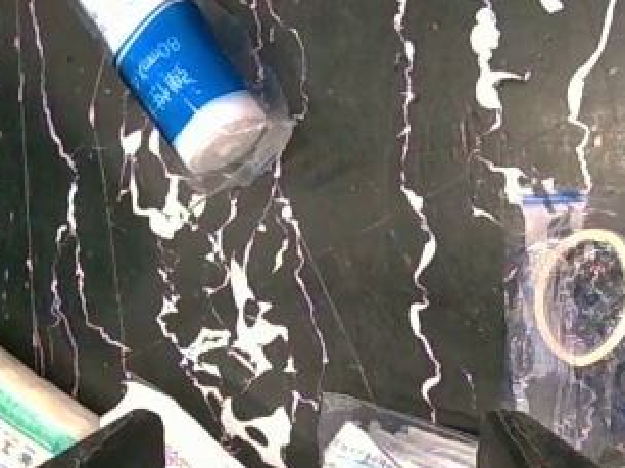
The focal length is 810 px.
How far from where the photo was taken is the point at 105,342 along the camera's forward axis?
0.985 feet

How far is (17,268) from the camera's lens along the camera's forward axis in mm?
316

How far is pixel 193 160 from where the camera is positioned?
25.1 cm

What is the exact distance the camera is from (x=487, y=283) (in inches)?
9.42

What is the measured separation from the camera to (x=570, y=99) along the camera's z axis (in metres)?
0.23

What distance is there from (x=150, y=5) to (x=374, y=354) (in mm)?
126

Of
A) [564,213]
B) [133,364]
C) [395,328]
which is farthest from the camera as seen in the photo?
[133,364]

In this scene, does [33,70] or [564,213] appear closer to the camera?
[564,213]

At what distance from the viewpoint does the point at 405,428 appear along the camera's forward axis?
243 mm

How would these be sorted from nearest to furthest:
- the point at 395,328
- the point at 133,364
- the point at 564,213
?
1. the point at 564,213
2. the point at 395,328
3. the point at 133,364

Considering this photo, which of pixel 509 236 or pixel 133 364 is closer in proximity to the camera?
pixel 509 236

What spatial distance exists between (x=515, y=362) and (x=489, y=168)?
0.190ft

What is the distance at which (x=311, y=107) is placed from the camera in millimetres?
262

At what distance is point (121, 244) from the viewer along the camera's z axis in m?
0.29

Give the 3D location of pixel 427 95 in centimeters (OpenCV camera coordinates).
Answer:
(3.5, -4.1, 24.6)

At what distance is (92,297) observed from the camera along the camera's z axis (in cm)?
30.2

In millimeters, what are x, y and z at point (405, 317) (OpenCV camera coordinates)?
(29, 26, 250)

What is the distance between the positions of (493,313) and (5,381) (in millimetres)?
177

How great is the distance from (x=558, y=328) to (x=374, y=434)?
0.216 feet

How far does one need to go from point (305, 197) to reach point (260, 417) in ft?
0.25

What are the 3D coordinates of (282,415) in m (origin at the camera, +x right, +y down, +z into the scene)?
(-0.010, 0.062, 0.270)

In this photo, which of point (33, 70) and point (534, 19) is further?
point (33, 70)

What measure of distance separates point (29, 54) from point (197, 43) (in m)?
0.09
